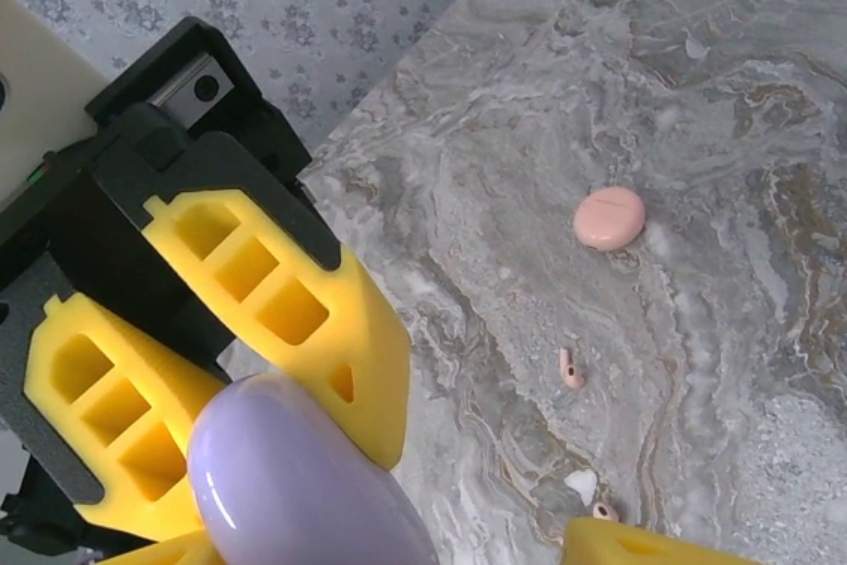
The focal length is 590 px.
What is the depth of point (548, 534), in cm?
35.6
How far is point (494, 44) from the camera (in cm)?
61.9
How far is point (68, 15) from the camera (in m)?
0.577
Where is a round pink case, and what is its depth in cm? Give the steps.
Pixel: (607, 217)
Edges: (585, 243), (636, 192)
Size in the image = √((636 - 585)² + (243 - 192)²) = 72 px
True size ≈ 4.9 cm
Distance from the camera = focal length × true size / size in the image = 590 × 4.9 / 72 = 40.2 cm
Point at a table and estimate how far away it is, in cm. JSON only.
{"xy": [754, 344], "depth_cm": 34.0}
